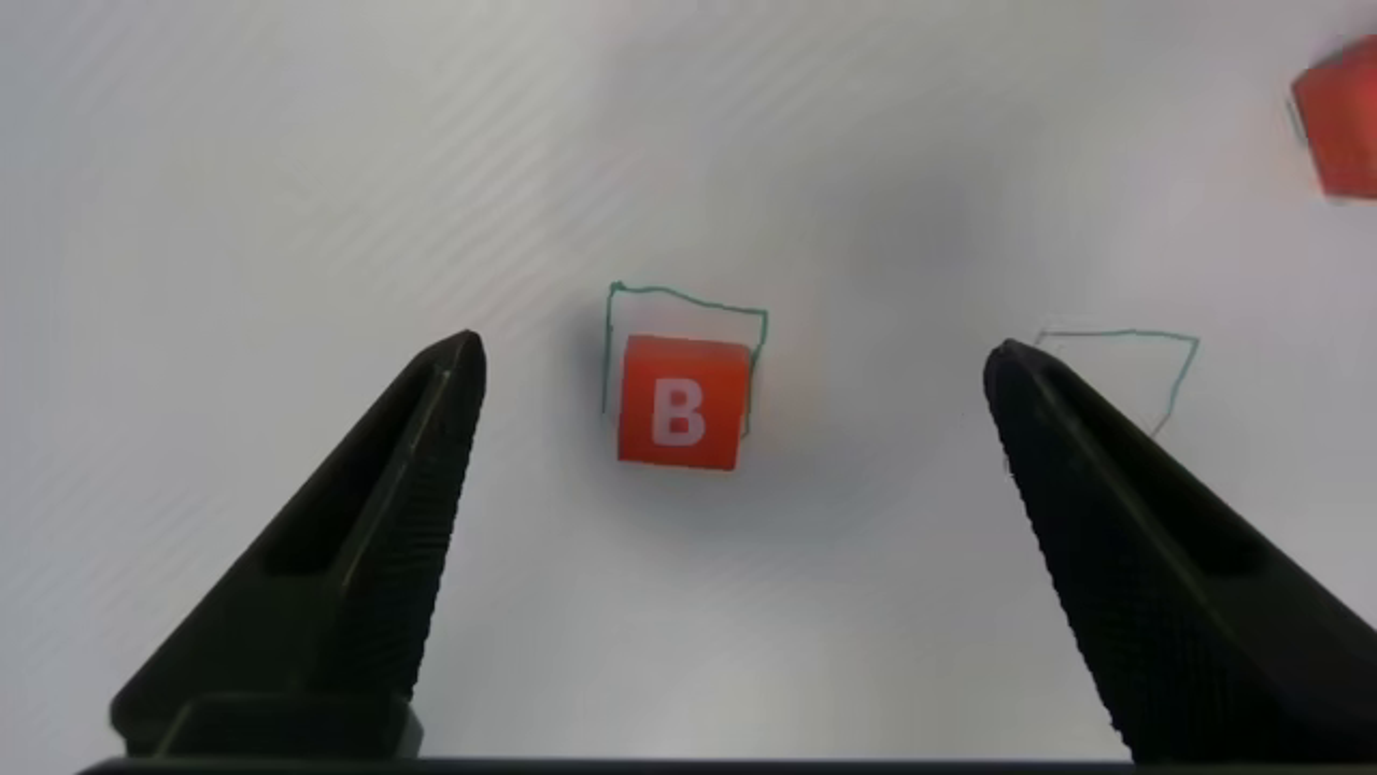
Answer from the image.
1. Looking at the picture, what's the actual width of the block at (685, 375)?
30 mm
